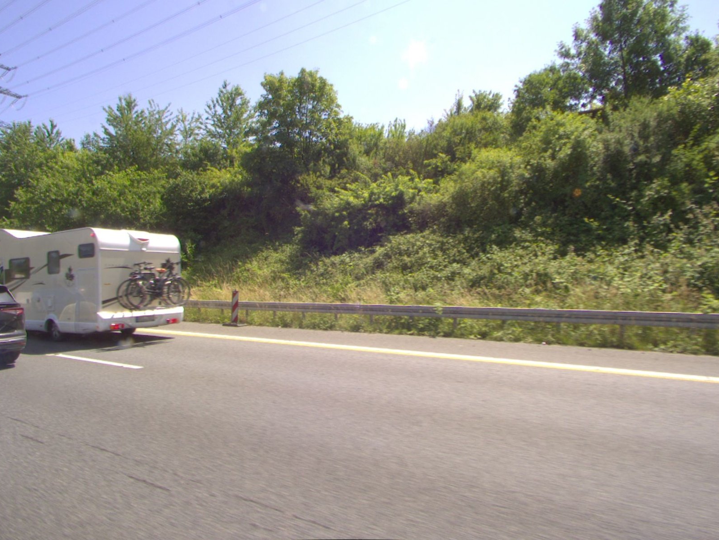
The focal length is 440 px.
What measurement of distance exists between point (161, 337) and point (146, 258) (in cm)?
233

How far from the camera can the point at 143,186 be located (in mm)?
26678

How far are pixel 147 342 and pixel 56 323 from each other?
2477mm

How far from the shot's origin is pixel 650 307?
10.5 metres

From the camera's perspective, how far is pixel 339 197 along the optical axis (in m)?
23.7

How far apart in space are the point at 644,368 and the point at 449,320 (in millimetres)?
5660

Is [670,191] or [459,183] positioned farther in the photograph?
[459,183]

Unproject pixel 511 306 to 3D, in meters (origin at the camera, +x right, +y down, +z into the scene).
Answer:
(4.19, 0.98, 12.29)

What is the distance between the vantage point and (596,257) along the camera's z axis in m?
14.1

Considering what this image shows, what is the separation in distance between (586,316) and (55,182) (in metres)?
32.5

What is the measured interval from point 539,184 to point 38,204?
30706mm

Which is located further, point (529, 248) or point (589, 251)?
point (529, 248)

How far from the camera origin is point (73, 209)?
26.5 metres

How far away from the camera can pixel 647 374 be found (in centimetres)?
717

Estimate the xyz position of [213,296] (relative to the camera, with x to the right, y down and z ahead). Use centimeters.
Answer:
(-690, 120, 2060)

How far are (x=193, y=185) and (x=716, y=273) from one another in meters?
25.4

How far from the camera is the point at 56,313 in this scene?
11.1 m

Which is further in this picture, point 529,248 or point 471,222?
point 471,222

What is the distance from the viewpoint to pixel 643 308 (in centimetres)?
1080

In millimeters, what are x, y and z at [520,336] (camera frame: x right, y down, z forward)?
(4009, 1604, 11109)

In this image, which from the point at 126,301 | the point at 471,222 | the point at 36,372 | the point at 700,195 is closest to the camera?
the point at 36,372

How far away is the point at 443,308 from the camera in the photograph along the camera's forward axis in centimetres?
1250

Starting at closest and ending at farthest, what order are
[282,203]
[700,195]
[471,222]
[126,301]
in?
[126,301], [700,195], [471,222], [282,203]
